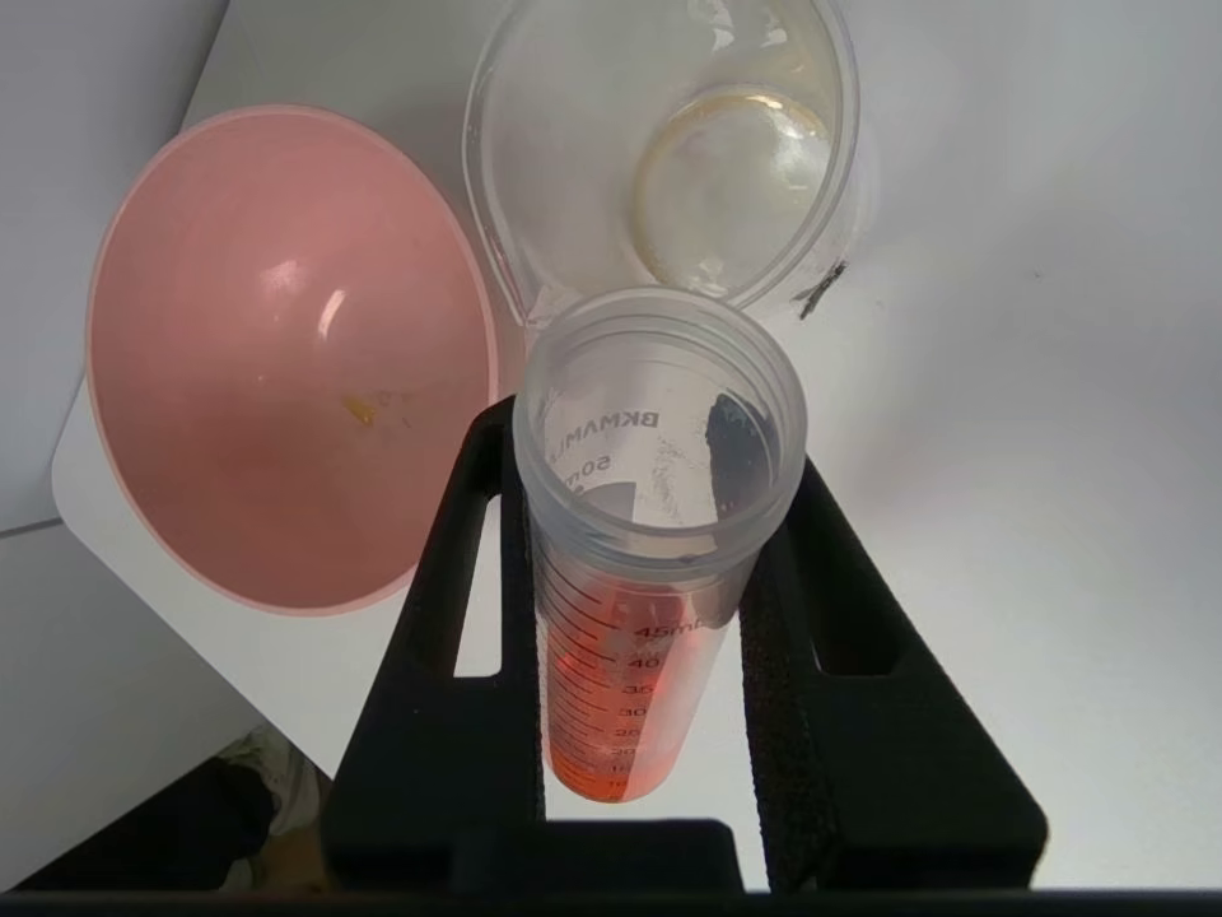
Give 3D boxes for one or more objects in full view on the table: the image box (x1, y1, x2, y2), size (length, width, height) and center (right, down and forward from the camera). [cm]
1. pink bowl: [87, 107, 498, 615], [14.7, 11.1, 7.3], [-10.7, -3.4, 27.9] cm

